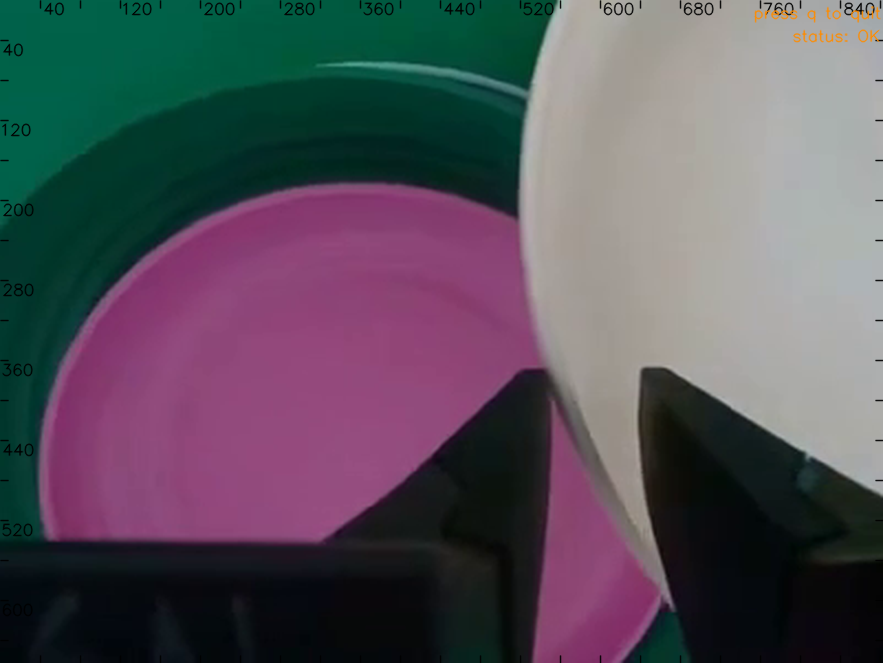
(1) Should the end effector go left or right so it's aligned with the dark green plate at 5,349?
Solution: Left.
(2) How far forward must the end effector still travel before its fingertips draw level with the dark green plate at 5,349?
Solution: 8.9 centimeters.
